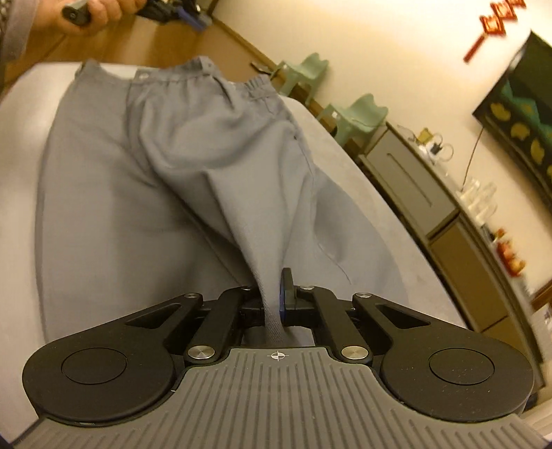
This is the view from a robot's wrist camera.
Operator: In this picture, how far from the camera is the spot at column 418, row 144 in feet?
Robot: ~4.3ft.
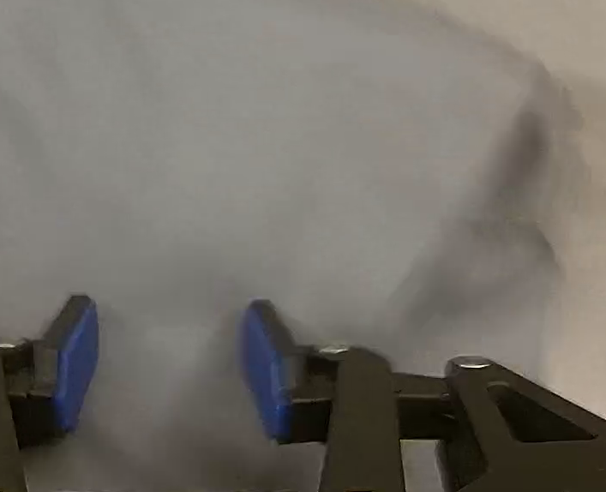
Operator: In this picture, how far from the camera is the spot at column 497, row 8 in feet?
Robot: ~1.1ft.
